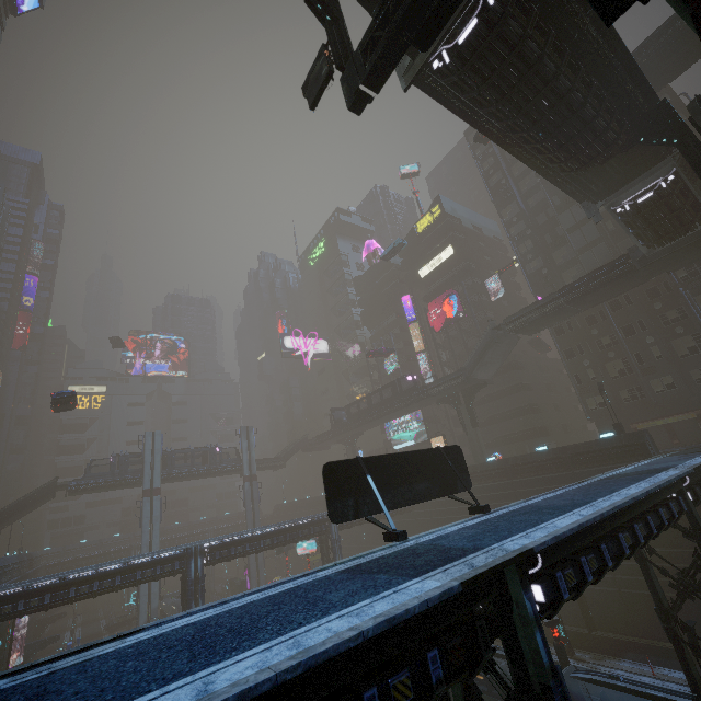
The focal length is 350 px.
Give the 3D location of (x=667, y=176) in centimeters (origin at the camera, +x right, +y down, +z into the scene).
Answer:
(2047, -1121, 2262)

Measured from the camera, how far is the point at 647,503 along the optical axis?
12.4 metres

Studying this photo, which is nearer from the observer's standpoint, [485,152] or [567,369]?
[567,369]

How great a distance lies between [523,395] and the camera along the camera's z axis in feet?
149

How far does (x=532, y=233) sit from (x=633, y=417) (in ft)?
79.6

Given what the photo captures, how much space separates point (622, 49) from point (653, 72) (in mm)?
20744

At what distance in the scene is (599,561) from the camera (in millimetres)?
9789

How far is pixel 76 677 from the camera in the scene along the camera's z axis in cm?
513

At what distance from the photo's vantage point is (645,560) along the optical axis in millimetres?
16047

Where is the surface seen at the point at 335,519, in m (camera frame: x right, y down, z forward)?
(-0.50, 5.74, 11.88)

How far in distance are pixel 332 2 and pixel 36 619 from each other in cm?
7916

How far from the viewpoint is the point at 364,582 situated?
23.7ft

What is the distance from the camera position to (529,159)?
20.9m

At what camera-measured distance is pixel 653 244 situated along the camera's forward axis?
25234mm

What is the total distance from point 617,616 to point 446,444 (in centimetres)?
2067

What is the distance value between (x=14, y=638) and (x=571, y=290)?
203 feet

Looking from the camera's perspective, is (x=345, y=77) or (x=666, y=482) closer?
(x=345, y=77)

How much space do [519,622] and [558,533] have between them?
204 centimetres

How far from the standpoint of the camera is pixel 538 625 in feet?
24.7

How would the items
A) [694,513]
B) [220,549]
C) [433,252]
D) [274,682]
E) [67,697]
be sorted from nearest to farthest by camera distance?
[274,682], [67,697], [694,513], [220,549], [433,252]

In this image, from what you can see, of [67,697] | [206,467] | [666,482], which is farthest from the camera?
[206,467]

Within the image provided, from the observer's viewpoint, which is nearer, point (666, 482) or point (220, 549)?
point (666, 482)

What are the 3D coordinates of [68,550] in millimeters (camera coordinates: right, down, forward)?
(-57435, 40706, 71375)
